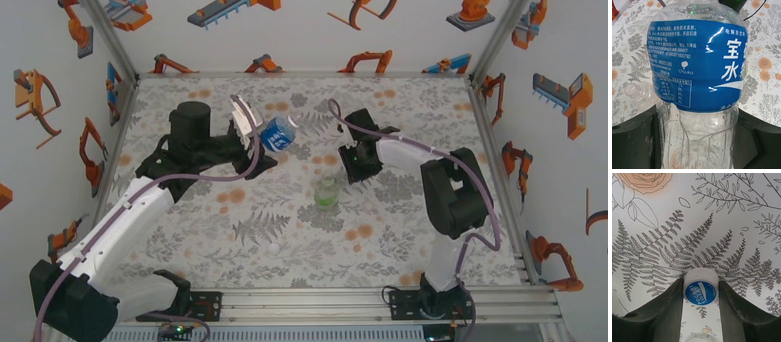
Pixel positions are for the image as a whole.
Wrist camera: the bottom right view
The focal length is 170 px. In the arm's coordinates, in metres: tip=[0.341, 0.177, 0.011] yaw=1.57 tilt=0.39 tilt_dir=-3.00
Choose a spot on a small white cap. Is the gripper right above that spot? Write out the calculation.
Small white cap: pixel (700, 289)
Going straight down, the gripper lands at: (701, 283)
Error right in the picture: about 0.001 m
Error up in the picture: about 0.004 m
Picture right, in the arm's axes = (cos(yaw), sin(yaw)) = (cos(1.57), sin(1.57)) = (0.001, 1.000)
Picture up, in the arm's axes = (-sin(yaw), cos(yaw)) = (-1.000, 0.001)
Move = error right * picture right + error up * picture up = 0.001 * (0.001, 1.000) + 0.004 * (-1.000, 0.001) = (-0.004, 0.001) m
New position = tip + move = (0.341, 0.177) + (-0.004, 0.001) = (0.337, 0.178) m
Distance to move = sqrt((-0.004)^2 + 0.001^2) = 0.004 m
Lined up (within 0.02 m)? 0.004 < 0.02, so yes
